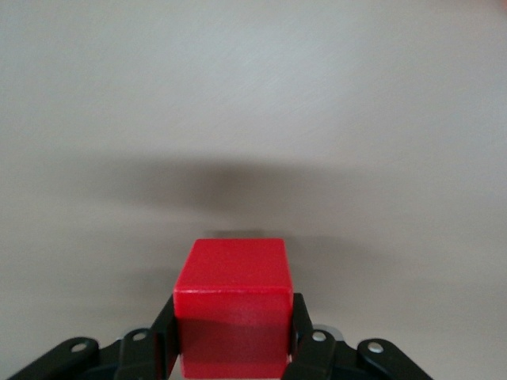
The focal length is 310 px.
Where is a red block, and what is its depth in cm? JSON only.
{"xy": [233, 289], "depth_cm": 12.8}
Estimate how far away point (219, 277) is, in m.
0.135
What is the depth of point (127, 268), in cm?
21.1
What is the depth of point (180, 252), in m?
0.209
